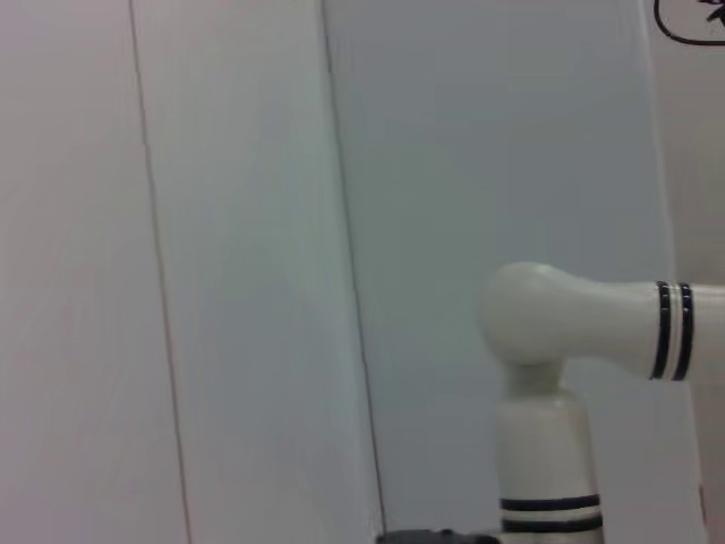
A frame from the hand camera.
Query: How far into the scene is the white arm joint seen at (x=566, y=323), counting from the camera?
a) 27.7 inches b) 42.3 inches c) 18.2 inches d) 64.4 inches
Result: c)
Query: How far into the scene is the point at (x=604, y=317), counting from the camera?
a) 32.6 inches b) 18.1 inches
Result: b)
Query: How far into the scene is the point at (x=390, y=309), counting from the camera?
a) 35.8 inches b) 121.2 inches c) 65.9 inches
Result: a)
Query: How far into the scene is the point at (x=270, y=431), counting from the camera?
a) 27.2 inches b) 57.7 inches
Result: a)
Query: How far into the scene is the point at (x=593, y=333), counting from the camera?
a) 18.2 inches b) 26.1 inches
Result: a)
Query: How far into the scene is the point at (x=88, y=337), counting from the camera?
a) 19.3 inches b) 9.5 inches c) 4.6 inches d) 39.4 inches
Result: a)
